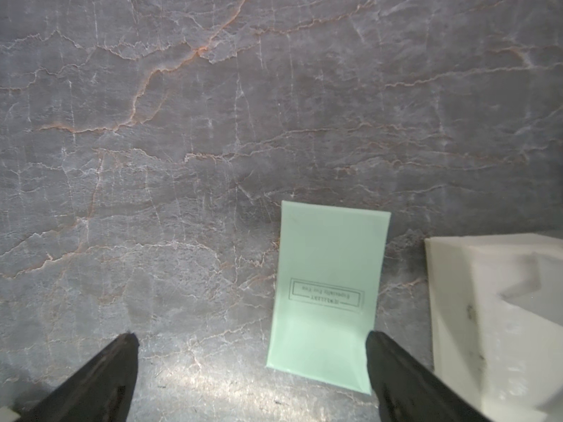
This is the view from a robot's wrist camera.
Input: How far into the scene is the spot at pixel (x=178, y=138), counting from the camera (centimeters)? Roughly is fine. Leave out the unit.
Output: 15
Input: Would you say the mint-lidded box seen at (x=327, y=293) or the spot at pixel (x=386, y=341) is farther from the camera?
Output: mint-lidded box seen at (x=327, y=293)
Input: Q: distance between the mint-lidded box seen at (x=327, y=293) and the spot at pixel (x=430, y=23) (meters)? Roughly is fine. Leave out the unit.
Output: 0.15
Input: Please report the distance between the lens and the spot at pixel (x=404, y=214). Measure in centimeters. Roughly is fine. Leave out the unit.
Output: 14
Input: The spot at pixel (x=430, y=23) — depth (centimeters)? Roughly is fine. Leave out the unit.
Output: 14
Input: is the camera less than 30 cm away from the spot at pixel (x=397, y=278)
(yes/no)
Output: yes
